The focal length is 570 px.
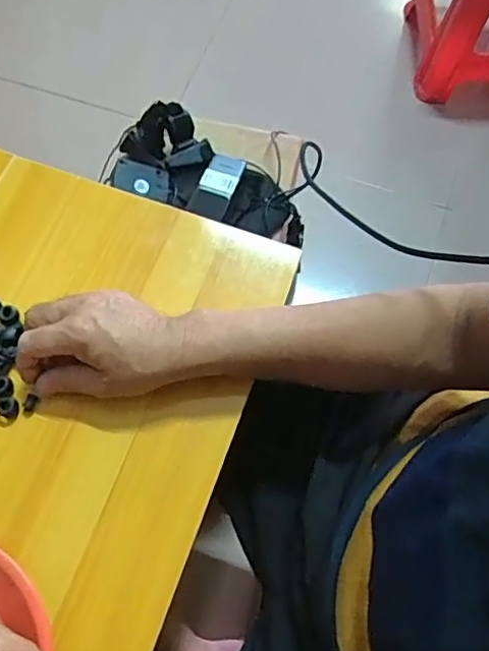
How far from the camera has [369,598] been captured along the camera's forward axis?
366 millimetres

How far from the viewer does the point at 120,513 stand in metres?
0.460

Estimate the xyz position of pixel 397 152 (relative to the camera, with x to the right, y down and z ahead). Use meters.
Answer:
(0.363, -0.410, 1.376)

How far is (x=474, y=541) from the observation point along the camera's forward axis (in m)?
0.308

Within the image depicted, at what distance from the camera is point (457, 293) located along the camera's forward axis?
0.421 m

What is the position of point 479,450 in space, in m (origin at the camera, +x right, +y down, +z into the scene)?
(0.140, 0.076, 0.341)

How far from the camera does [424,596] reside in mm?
327

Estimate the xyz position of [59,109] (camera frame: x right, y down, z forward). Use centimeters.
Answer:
(-41.3, -47.7, 127.6)

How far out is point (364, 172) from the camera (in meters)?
1.354

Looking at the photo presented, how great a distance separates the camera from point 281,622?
46.6 cm

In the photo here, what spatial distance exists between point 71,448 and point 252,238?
246mm

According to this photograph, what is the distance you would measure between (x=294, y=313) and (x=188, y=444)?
0.139m

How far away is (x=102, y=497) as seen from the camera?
1.510ft

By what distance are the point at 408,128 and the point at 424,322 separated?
1097 mm

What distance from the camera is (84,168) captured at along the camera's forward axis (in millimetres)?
1379

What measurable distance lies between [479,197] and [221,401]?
1087mm
